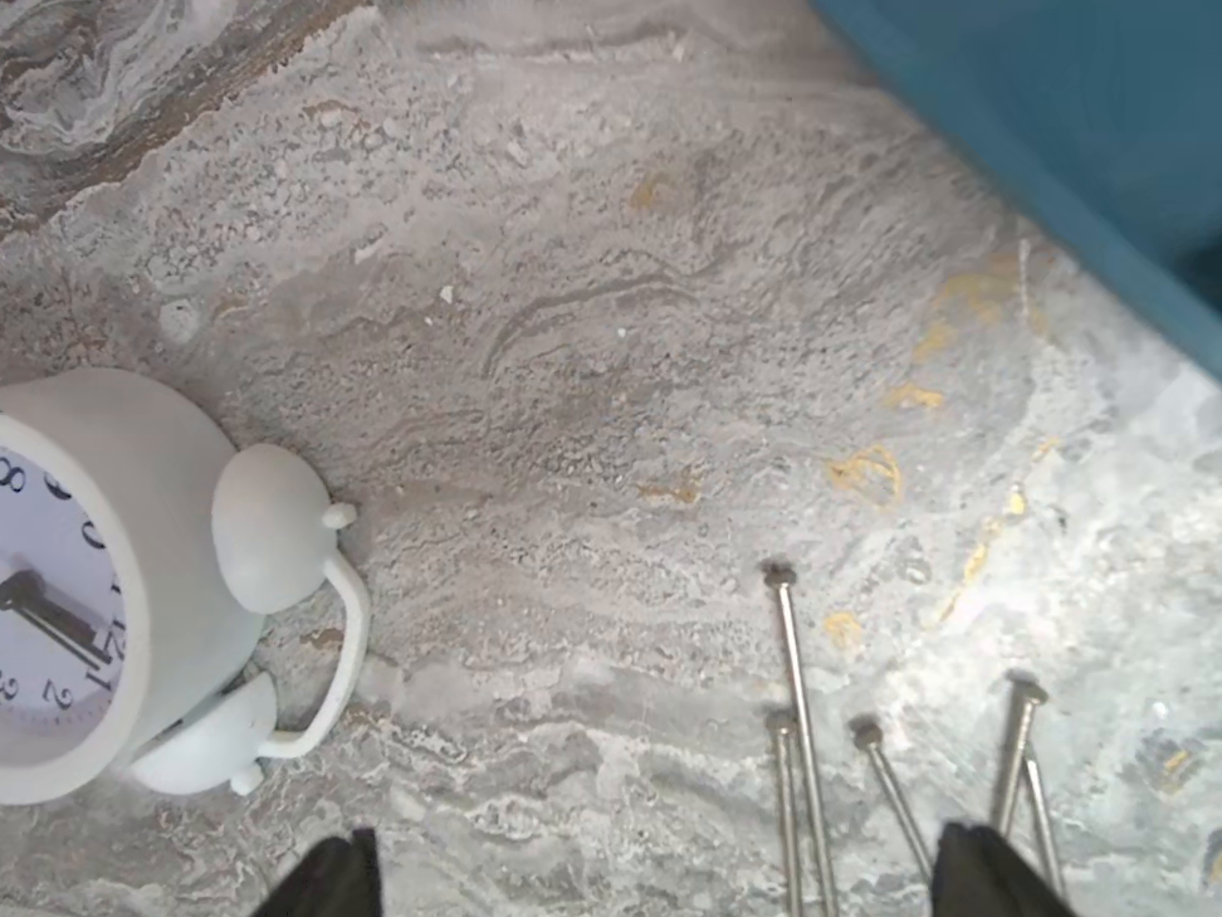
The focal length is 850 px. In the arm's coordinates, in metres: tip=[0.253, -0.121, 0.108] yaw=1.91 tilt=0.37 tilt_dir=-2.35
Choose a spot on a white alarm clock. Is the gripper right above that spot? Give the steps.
White alarm clock: pixel (60, 560)
Where the gripper would land: (733, 551)
Gap right in the image ≈ -0.148 m
Gap up in the image ≈ -0.001 m
Image right, in the arm's axes = (cos(yaw), sin(yaw)) = (cos(1.91), sin(1.91)) = (-0.333, 0.943)
Image up, in the arm's axes = (-sin(yaw), cos(yaw)) = (-0.943, -0.333)
Move = gap right × image right + gap up × image up = -0.148 × (-0.333, 0.943) + (-0.001) × (-0.943, -0.333) = (0.050, -0.139) m
New position = tip + move = (0.253, -0.121) + (0.050, -0.139) = (0.303, -0.260) m
Distance to move = √(0.050² + (-0.139)²) = 0.148 m
Lined up (within 0.02 m)? 0.148 ≥ 0.02, so no
